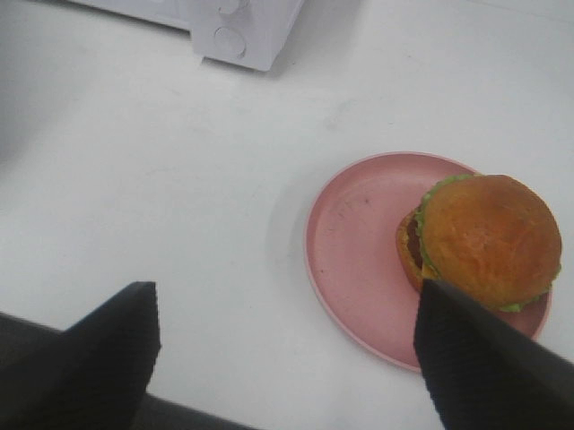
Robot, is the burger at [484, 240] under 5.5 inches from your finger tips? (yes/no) no
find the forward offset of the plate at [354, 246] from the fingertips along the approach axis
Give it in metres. 0.261 metres.
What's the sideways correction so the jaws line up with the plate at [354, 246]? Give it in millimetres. Just about 67 millimetres to the right.
